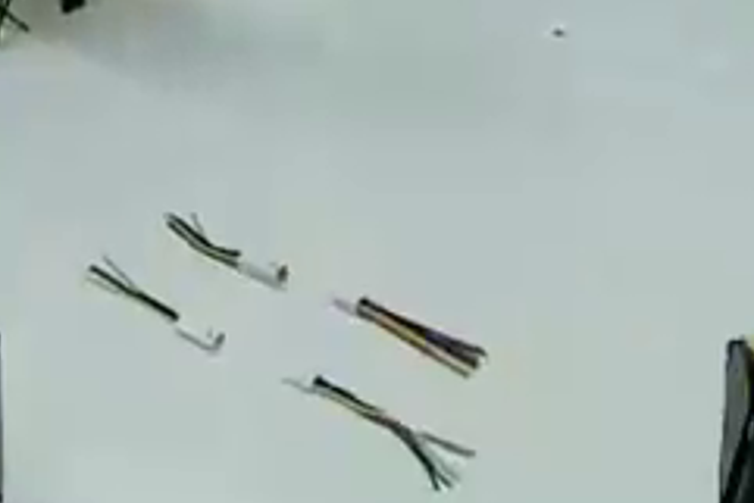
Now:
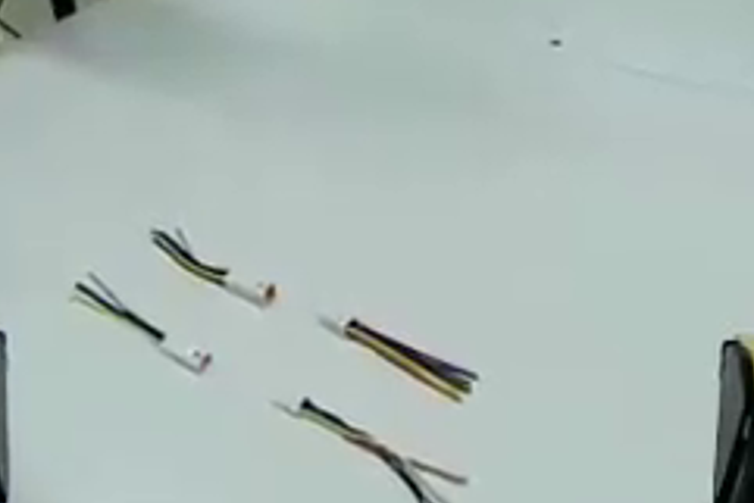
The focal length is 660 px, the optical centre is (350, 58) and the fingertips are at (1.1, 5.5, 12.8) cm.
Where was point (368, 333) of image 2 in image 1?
[379, 311]
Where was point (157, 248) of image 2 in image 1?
[171, 231]
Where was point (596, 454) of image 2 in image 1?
[601, 428]
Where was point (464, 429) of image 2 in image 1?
[472, 404]
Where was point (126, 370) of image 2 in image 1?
[139, 349]
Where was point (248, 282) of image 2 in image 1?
[260, 263]
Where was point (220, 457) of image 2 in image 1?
[232, 433]
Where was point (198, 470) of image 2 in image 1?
[211, 445]
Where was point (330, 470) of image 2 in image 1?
[338, 445]
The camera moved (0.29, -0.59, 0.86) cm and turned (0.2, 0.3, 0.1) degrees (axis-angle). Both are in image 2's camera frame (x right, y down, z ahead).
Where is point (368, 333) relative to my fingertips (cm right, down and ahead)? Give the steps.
Same point in image 1: (379, 311)
Lens distortion: too large to triangulate
Depth ≈ 29.6 cm
Right of the camera ≈ 0.9 cm
Down from the camera ≈ 13.2 cm
From the fingertips = (right, down, depth) − fingertips = (0.9, 13.2, 29.6) − (1.1, 5.5, 12.8) = (-0.2, 7.7, 16.8) cm
Would the fingertips close on that exact spot? no
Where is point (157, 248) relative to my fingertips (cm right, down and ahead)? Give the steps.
Same point in image 1: (171, 231)
Lens distortion: too large to triangulate
Depth ≈ 35.9 cm
Right of the camera ≈ -11.1 cm
Down from the camera ≈ 11.0 cm
From the fingertips = (right, down, depth) − fingertips = (-11.1, 11.0, 35.9) − (1.1, 5.5, 12.8) = (-12.2, 5.5, 23.1) cm
Would the fingertips close on that exact spot? no
